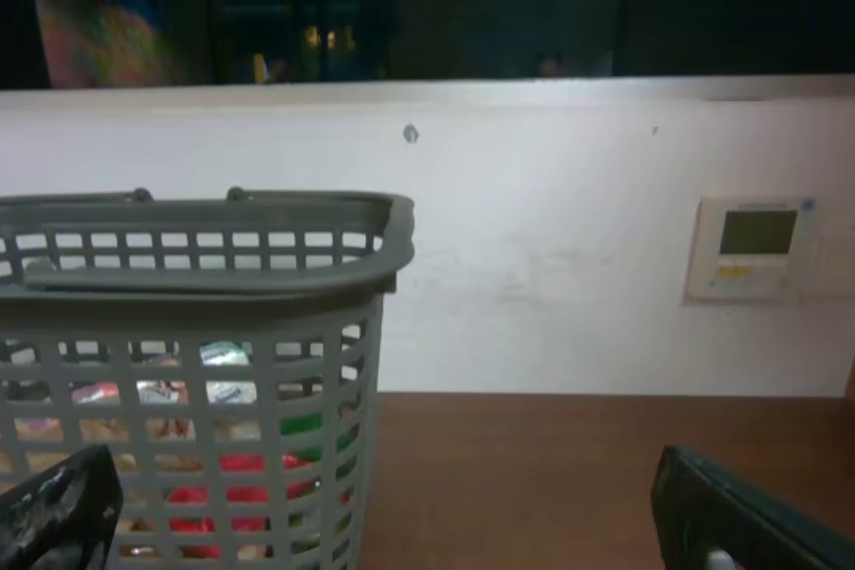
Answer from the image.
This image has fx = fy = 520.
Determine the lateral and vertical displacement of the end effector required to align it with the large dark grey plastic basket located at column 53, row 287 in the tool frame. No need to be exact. Left by 6 inches and down by 1 inch
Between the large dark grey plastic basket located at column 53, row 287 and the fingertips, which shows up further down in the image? The fingertips
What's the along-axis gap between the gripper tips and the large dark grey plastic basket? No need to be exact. About 5 inches
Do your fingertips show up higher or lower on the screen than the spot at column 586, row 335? Lower
